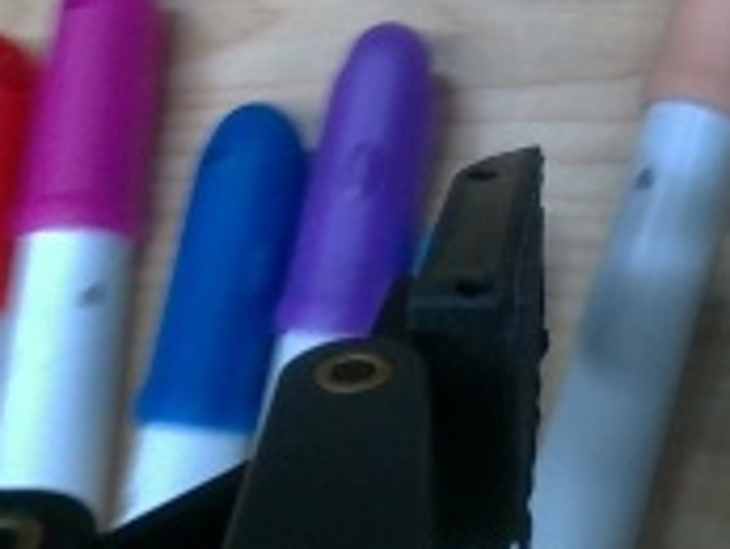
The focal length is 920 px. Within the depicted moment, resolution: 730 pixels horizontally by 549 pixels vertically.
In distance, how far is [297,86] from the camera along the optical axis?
154 millimetres

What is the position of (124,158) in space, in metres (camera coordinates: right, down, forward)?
(-0.035, -0.018, 0.150)

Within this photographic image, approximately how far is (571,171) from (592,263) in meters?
0.015

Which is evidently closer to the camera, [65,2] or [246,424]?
[246,424]

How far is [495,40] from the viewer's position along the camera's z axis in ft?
0.470

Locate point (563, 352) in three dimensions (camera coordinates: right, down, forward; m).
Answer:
(0.028, 0.011, 0.128)

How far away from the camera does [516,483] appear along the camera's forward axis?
80mm

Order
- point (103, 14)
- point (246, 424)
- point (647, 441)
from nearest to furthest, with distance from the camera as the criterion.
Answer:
1. point (647, 441)
2. point (246, 424)
3. point (103, 14)

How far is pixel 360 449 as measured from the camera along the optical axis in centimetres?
6.5

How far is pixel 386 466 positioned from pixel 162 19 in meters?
0.117

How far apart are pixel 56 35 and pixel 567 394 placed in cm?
9.8

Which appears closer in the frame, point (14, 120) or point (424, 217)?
point (424, 217)

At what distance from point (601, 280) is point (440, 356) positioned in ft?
0.156

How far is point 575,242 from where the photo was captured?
0.429 feet

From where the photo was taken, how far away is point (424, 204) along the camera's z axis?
134 millimetres

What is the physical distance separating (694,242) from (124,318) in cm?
8.5

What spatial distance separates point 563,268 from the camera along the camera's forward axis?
13.1 cm

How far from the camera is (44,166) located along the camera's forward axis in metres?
0.148

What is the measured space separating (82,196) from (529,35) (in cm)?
7.1

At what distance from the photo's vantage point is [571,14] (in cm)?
13.9

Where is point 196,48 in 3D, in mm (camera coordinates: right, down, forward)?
(-28, -39, 164)

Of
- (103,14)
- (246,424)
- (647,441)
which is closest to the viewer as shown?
(647,441)

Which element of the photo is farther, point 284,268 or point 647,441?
point 284,268
